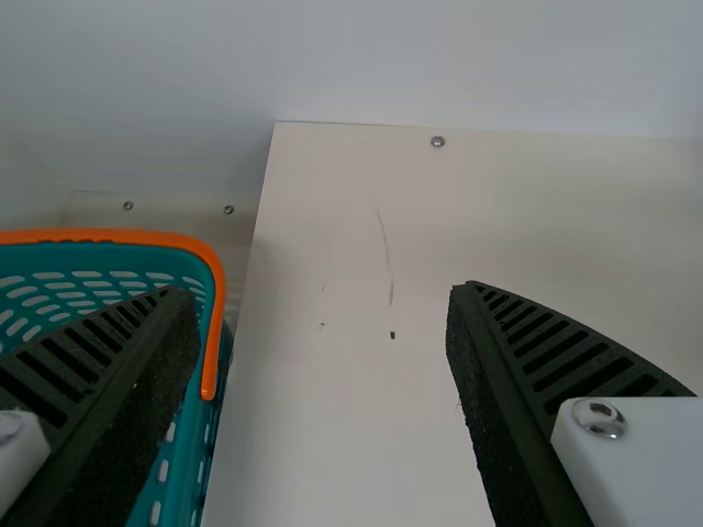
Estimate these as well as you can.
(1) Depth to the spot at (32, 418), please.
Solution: about 64 millimetres
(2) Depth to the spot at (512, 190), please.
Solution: about 409 millimetres
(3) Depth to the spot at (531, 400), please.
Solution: about 74 millimetres
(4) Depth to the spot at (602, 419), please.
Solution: about 63 millimetres
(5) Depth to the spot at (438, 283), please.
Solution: about 368 millimetres
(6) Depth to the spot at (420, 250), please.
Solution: about 382 millimetres
